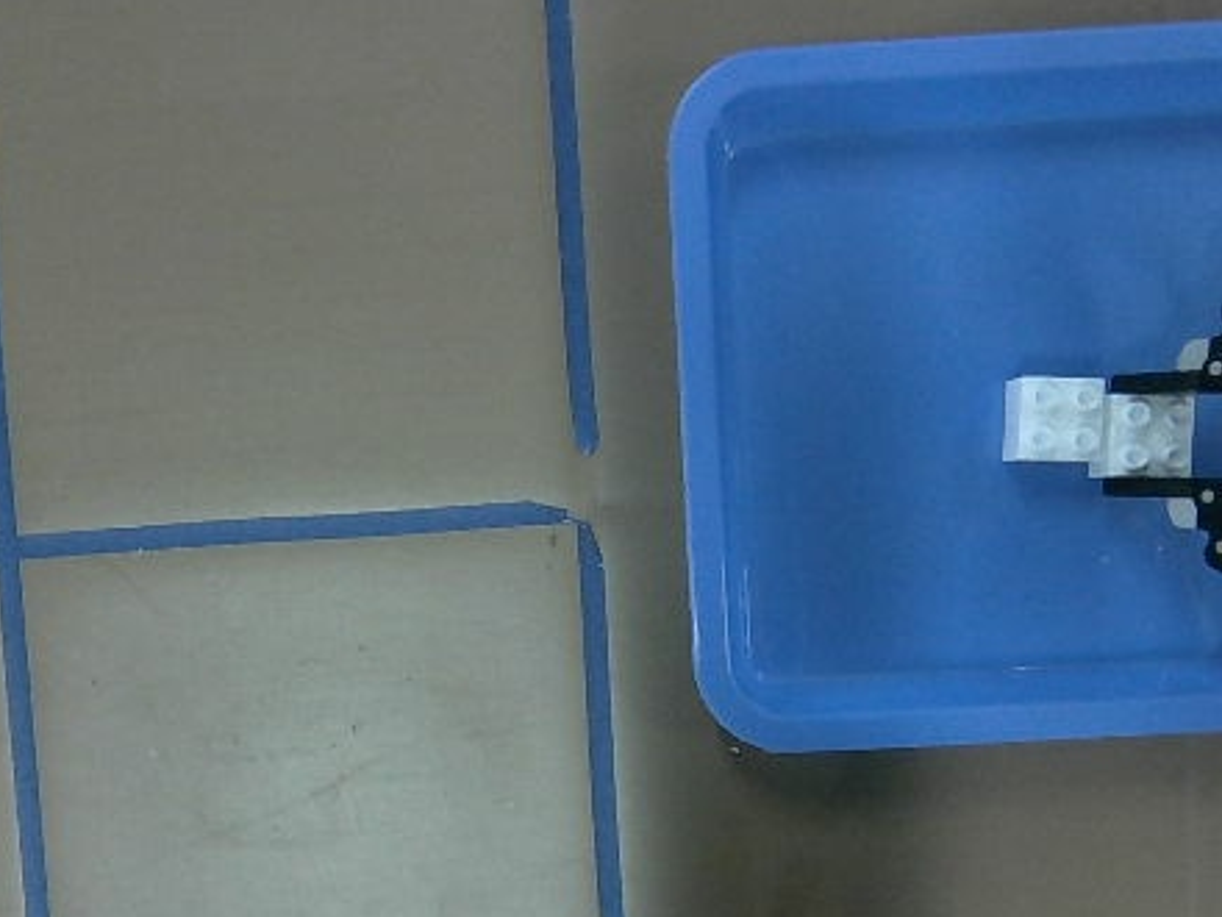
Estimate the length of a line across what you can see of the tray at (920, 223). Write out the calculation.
Real size ≈ 26.2 cm
Opposite edges: (1037, 33), (1077, 735)
Size in the image = sqrt((1077 - 1037)^2 + (735 - 33)^2) = 703 px
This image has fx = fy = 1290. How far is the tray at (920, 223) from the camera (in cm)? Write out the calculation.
Distance from the camera = focal length * real size / size in the image = 1290 * 26.2 / 703 = 48.1 cm
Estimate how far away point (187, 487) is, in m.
0.530
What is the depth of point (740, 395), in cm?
51.8
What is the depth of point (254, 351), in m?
0.526
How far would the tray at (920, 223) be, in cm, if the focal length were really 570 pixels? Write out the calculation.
Distance from the camera = focal length * real size / size in the image = 570 * 26.2 / 703 = 21.2 cm
